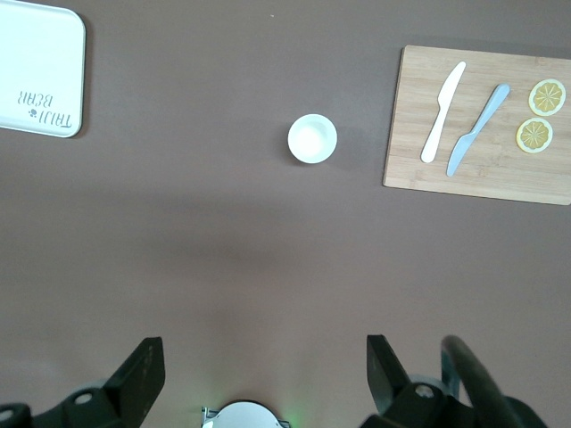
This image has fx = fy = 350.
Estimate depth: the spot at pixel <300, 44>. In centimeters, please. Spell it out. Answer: sixty centimetres
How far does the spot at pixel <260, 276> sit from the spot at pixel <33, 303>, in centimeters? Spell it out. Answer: forty-eight centimetres
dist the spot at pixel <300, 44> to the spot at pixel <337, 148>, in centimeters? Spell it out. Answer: nineteen centimetres
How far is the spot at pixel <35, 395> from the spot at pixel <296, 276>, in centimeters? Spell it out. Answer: sixty-four centimetres
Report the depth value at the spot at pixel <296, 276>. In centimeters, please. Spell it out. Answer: sixty-seven centimetres
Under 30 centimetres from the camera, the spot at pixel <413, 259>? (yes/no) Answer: no
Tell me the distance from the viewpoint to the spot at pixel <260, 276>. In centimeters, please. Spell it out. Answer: sixty-seven centimetres
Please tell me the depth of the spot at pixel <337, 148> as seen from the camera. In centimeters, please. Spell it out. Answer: sixty-three centimetres
